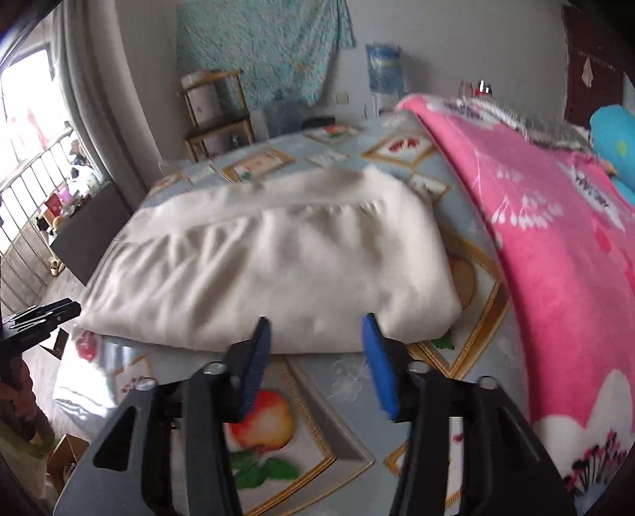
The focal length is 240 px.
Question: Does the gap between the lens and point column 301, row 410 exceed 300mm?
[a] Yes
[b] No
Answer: [b]

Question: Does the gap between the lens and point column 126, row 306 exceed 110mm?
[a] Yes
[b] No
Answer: [a]

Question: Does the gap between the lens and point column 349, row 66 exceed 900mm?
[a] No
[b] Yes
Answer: [b]

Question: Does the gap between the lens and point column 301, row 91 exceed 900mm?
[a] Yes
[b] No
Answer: [a]

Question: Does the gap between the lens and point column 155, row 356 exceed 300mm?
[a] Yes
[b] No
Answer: [b]

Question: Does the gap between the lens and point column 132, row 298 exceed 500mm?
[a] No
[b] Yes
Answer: [a]

